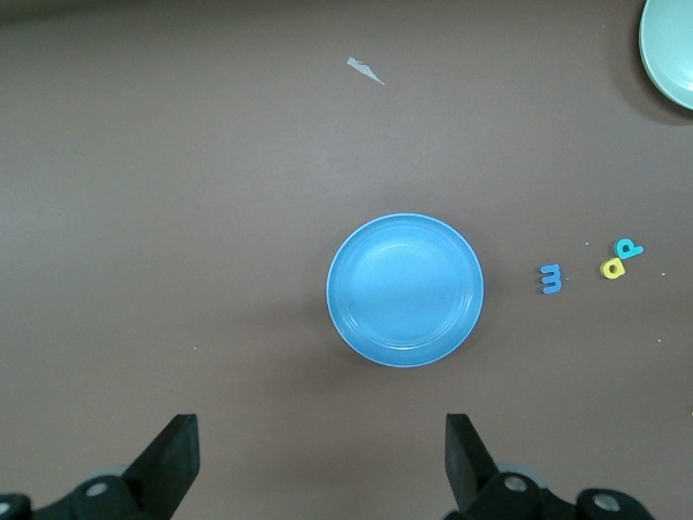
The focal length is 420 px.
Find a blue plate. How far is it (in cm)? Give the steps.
Location: (405, 278)
Endpoints: (326, 290), (482, 290)
Size in pixels = 482 - 326 = 156 px
Physical size ≈ 19.7 cm
Distance = focal length * physical size / size in pixels = 420 * 19.7 / 156 = 53.0 cm
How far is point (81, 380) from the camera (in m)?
0.58
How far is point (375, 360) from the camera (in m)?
0.54
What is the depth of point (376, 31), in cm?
51.9
